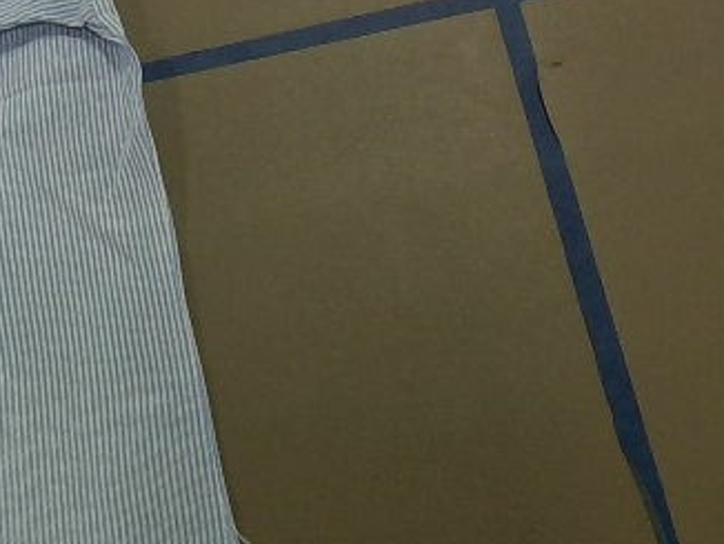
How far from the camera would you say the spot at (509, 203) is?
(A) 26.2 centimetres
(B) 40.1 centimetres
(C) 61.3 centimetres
B
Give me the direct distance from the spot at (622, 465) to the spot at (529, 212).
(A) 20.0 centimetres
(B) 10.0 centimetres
B
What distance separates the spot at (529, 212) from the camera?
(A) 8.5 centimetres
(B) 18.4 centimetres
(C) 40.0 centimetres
C
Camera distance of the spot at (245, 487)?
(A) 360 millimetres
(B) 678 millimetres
A
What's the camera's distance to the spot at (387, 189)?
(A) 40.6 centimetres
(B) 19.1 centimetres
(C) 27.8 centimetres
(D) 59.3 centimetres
A
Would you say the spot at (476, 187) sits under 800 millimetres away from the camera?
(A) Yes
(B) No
A
